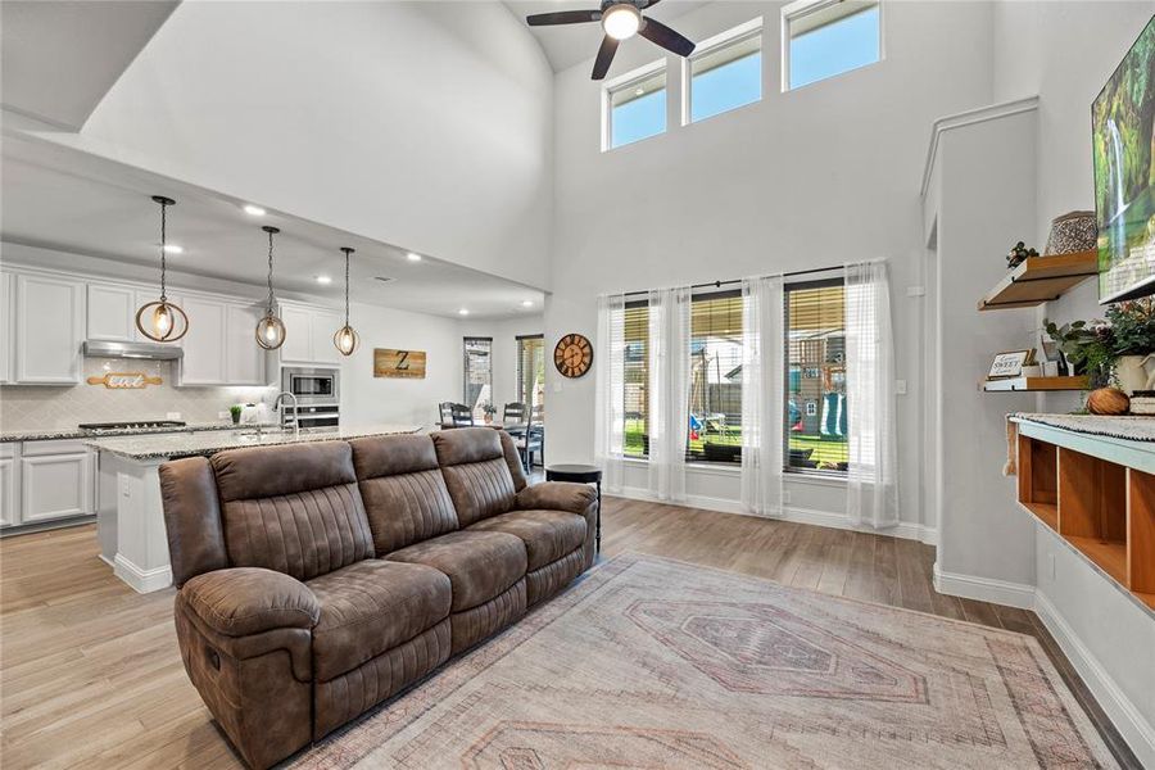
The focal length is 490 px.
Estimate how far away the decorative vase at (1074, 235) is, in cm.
209.8
